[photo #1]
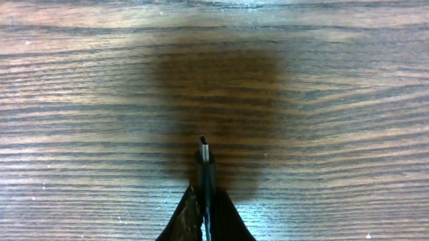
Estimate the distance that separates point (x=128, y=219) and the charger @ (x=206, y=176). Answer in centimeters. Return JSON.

{"value_cm": 4.8}

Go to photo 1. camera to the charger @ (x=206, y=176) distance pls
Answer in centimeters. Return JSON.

{"value_cm": 8.8}

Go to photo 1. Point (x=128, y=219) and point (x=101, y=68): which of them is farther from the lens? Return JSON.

{"value": "point (x=128, y=219)"}

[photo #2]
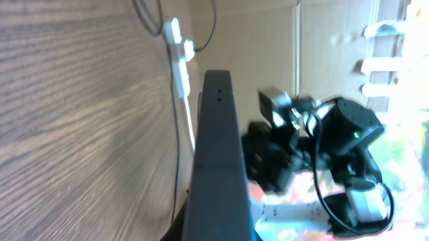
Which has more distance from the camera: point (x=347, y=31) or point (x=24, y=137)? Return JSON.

{"value": "point (x=347, y=31)"}

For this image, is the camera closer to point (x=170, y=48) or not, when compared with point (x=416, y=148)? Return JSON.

{"value": true}

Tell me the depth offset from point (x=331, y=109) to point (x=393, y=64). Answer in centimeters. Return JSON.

{"value_cm": 61.4}

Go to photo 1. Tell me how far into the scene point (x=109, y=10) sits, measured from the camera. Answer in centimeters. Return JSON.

{"value_cm": 7.7}

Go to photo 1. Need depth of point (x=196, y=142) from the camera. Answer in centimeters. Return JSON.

{"value_cm": 9.1}

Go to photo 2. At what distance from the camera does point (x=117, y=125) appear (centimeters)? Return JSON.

{"value_cm": 31.5}

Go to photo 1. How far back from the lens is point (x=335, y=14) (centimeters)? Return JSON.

{"value_cm": 7.5}

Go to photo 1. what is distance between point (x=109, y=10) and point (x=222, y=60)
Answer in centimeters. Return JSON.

{"value_cm": 4.5}

